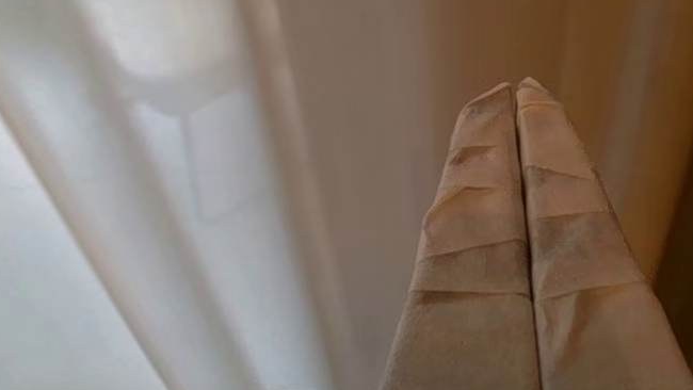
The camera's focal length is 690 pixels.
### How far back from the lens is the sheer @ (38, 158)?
about 67.2 cm

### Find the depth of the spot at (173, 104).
about 63.1 cm

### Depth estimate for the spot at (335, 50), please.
about 57.4 cm

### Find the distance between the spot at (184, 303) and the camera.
about 83.7 cm

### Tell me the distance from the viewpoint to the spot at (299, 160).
about 66.8 cm

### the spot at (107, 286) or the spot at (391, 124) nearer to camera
the spot at (391, 124)

